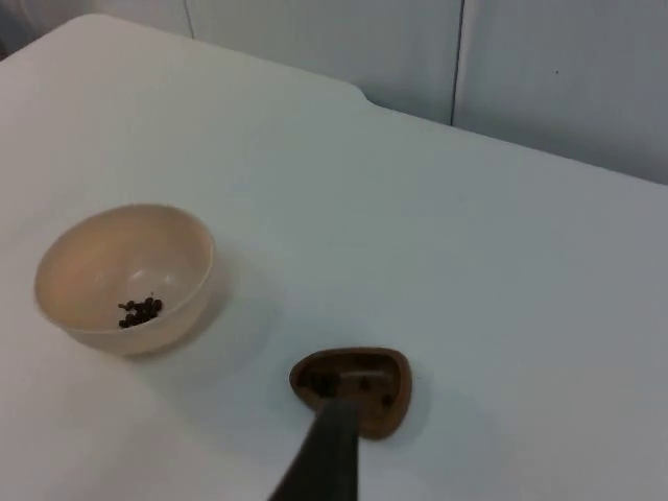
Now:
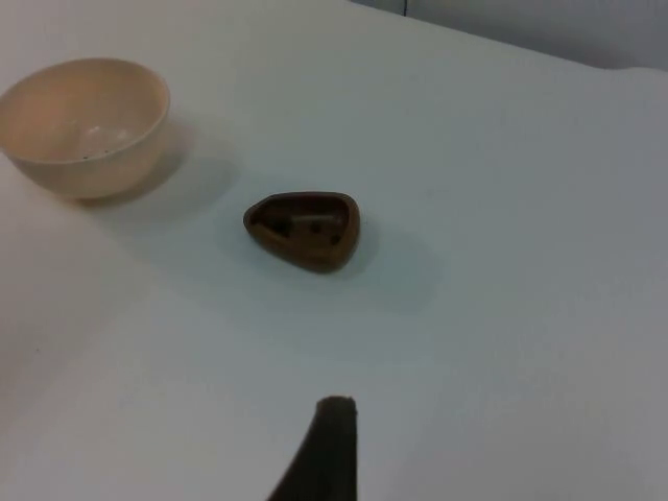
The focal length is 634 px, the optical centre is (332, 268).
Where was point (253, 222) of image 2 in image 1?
[299, 384]
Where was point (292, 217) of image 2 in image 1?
[340, 373]
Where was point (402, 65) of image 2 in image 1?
[448, 183]
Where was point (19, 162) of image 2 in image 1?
[65, 330]
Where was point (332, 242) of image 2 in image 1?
[382, 403]
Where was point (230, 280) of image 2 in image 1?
[276, 449]
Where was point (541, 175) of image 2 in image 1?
[603, 316]
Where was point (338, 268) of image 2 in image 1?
[389, 434]
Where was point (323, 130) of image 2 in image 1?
[368, 263]
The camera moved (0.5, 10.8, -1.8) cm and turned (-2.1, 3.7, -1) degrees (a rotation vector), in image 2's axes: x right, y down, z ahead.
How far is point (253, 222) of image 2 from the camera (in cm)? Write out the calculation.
Same point in image 1: (299, 384)
Lens distortion: small
Without the rotation = (299, 384) rotated by (2.1, -3.7, 1) degrees = (256, 360)
Parallax in y = 360 - 222 = 138 px
Pixels from centre = 360 - 268 = 92 px
Depth = (focal length * move down - pixels from centre * move ahead) / parallax = (634 * 10.8 - 92 * (-1.8)) / 138 = (6847.2 - (-165.6)) / 138 = 7012.8 / 138 = 50.8 cm
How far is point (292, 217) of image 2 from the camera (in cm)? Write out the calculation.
Same point in image 1: (340, 373)
Lens distortion: small
Without the rotation = (340, 373) rotated by (2.1, -3.7, 1) degrees = (297, 349)
Parallax in y = 349 - 217 = 132 px
Pixels from centre = 349 - 268 = 81 px
Depth = (focal length * move down - pixels from centre * move ahead) / parallax = (634 * 10.8 - 81 * (-1.8)) / 132 = (6847.2 - (-145.8)) / 132 = 6993 / 132 = 53.0 cm
